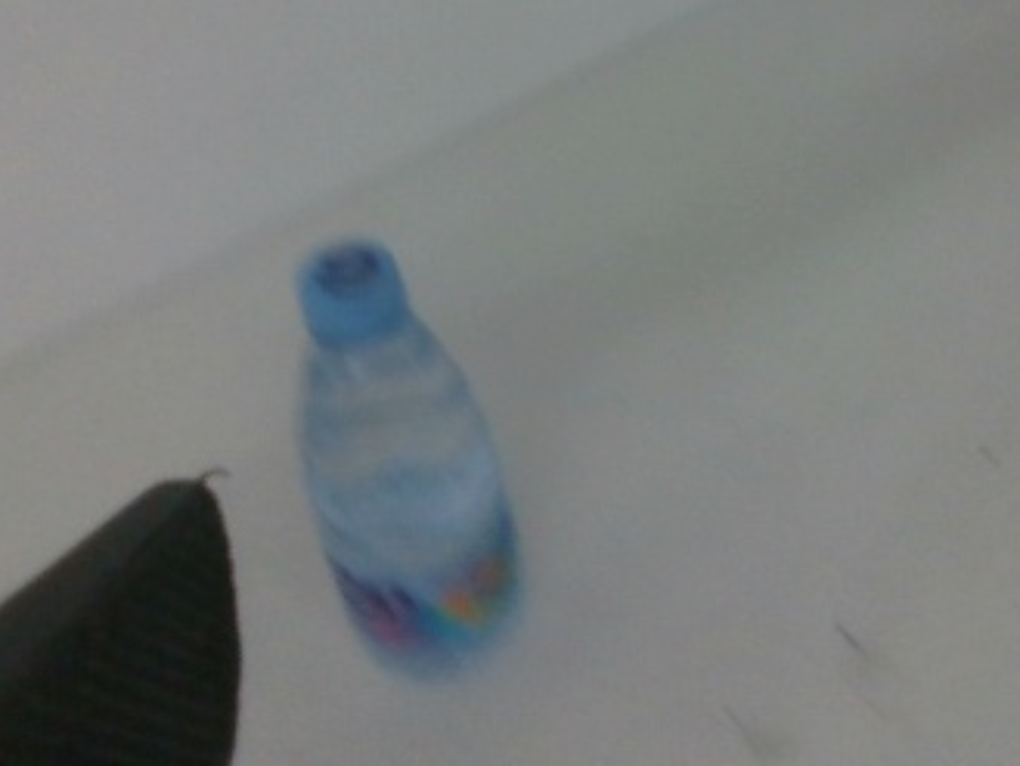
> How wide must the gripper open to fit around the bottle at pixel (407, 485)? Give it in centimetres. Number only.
6.4
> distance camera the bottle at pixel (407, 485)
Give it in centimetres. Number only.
43.7
